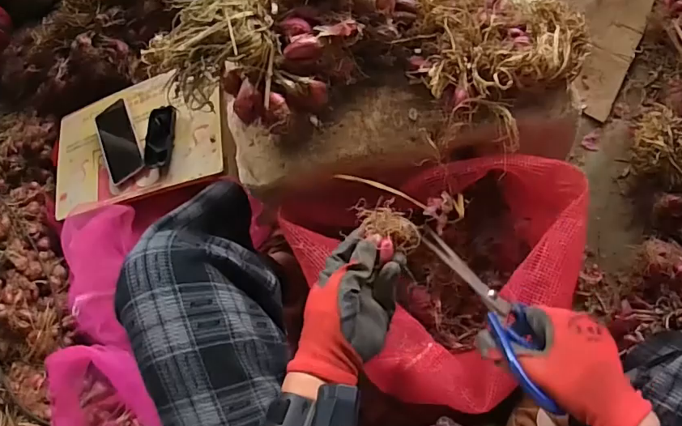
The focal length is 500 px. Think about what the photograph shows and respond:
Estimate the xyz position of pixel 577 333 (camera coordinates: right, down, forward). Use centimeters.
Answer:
(19.2, 9.1, 36.0)

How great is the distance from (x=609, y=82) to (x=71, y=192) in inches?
41.66

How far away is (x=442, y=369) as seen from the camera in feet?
1.57

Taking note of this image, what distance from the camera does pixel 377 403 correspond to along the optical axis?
32.01 inches

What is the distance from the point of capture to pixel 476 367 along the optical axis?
1.553 ft

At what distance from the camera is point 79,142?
2.946 ft

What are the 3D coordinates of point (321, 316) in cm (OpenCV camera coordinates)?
(-1.7, 8.8, 41.9)

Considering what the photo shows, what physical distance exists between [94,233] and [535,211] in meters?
0.68

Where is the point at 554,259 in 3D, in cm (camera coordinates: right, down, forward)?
(22.4, 4.2, 48.9)

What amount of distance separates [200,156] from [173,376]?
1.585 ft

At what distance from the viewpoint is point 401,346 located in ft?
1.68

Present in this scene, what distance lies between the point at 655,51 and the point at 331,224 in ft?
2.50

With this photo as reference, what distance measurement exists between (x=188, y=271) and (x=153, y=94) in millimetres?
565

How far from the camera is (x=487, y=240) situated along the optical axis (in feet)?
1.99

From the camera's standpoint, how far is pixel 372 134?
1.969ft

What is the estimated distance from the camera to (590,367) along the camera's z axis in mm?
337

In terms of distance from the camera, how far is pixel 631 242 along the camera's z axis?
0.77 meters
